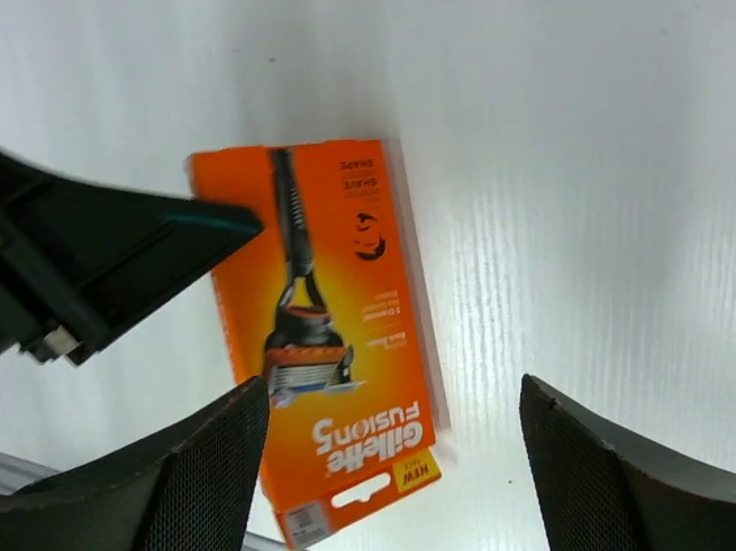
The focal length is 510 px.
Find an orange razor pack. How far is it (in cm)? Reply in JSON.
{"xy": [319, 314], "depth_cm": 25.3}
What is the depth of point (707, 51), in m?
0.21
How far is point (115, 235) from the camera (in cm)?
20.2
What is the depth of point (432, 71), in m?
0.26
